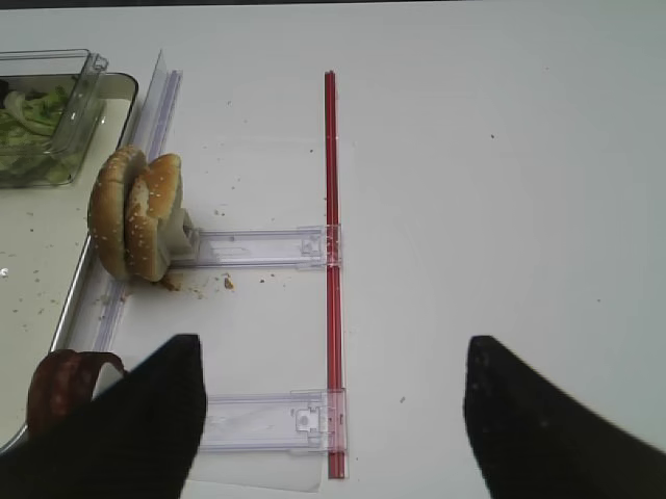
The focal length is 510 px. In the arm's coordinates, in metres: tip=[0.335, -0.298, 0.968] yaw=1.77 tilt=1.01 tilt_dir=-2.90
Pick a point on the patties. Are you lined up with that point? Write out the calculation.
Patties: at (61, 386)
Spot straight below the gripper: below the image
Gap right in the image ≈ -0.155 m
Gap up in the image ≈ 0.052 m
Image right, in the arm's axes = (cos(yaw), sin(yaw)) = (cos(1.77), sin(1.77)) = (-0.198, 0.980)
Image up, in the arm's axes = (-sin(yaw), cos(yaw)) = (-0.980, -0.198)
Move = gap right * image right + gap up * image up = -0.155 * (-0.198, 0.980) + 0.052 * (-0.980, -0.198) = (-0.020, -0.162) m
Goal = tip + move = (0.335, -0.298) + (-0.020, -0.162) = (0.315, -0.460) m
Distance to move = sqrt((-0.020)^2 + (-0.162)^2) = 0.163 m
Lined up (within 0.02 m)? 0.163 >= 0.02, so no
